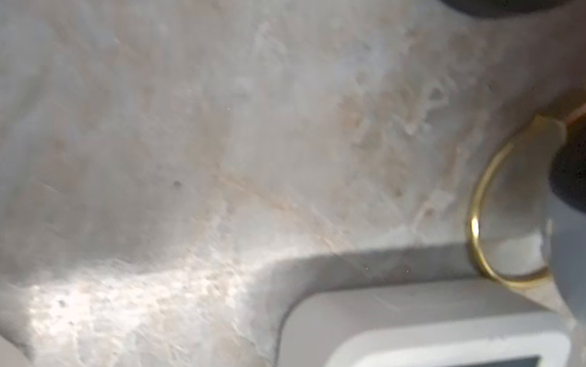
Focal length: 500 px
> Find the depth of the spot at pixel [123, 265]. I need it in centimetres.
14.1 centimetres or so.
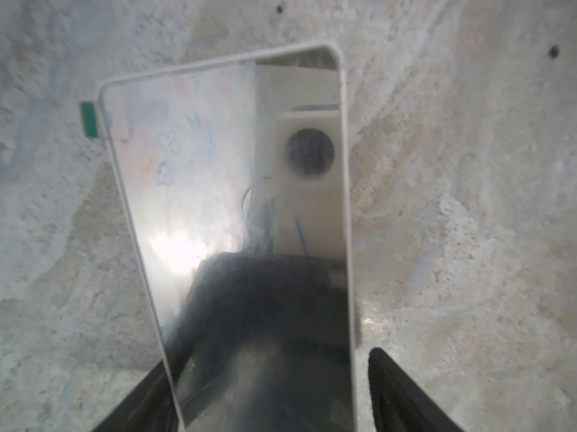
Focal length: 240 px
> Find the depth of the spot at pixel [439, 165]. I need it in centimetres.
8.9 centimetres or so.
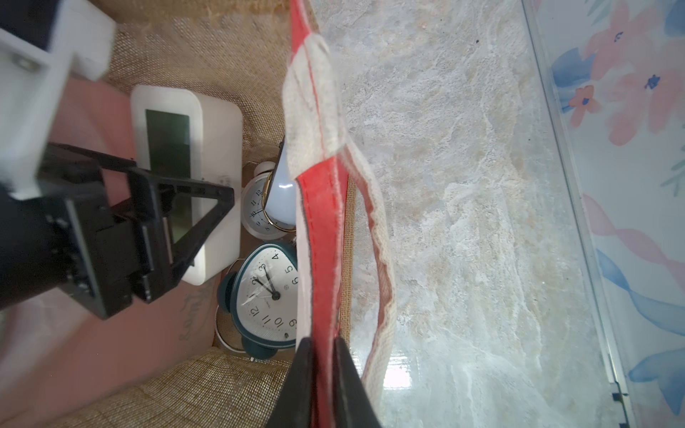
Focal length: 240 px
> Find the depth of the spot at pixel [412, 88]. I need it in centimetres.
35.1 centimetres or so.
